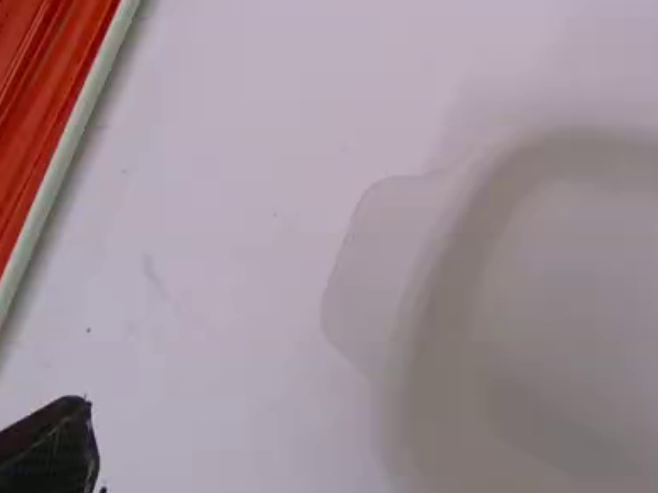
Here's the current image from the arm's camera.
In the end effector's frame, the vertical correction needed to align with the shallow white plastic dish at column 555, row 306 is 6.6 cm down.
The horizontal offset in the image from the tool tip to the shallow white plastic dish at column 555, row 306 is 5.0 cm right.
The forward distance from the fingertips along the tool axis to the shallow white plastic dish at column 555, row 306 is 12.0 cm.
